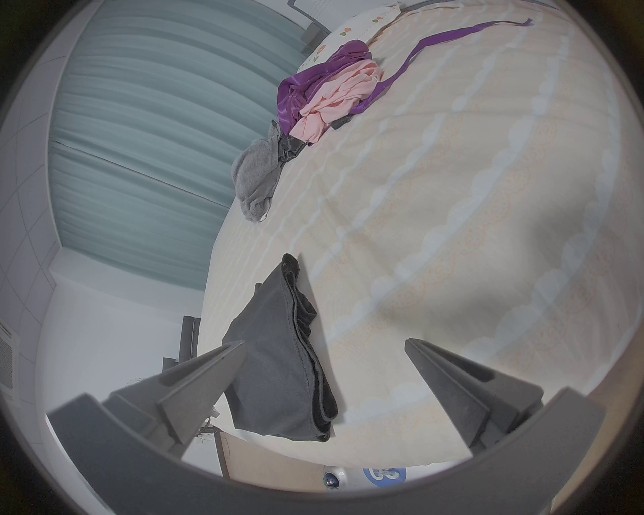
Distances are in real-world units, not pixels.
### Straight-line distance, point (x=339, y=211) to point (x=257, y=371)?
24.7 cm

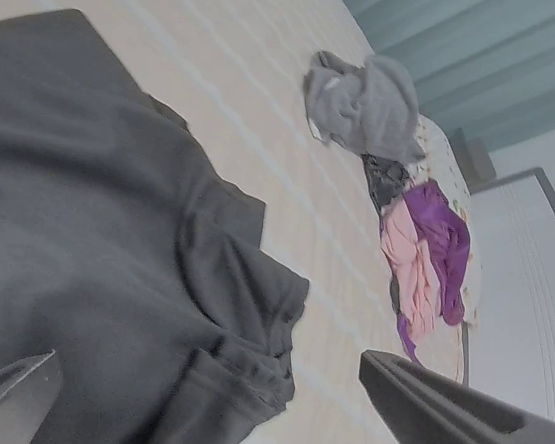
### Straight-line distance, point (x=366, y=320) to point (x=264, y=61)?
34.9 cm

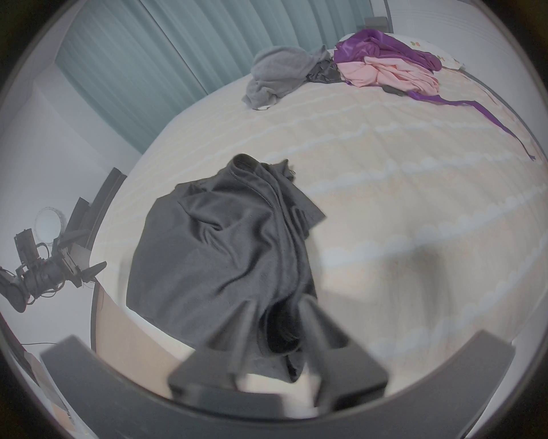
### Straight-line distance, point (x=223, y=156) to point (x=164, y=210)?
15.7 cm

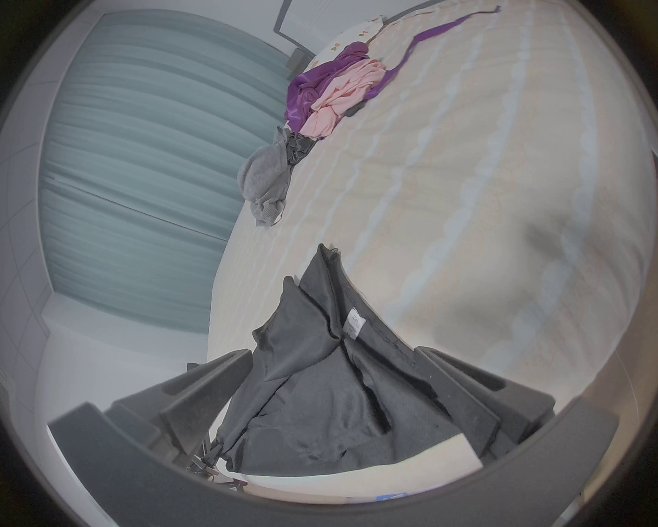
### Straight-line distance, point (x=295, y=242) to point (x=229, y=231)?
158.5 cm

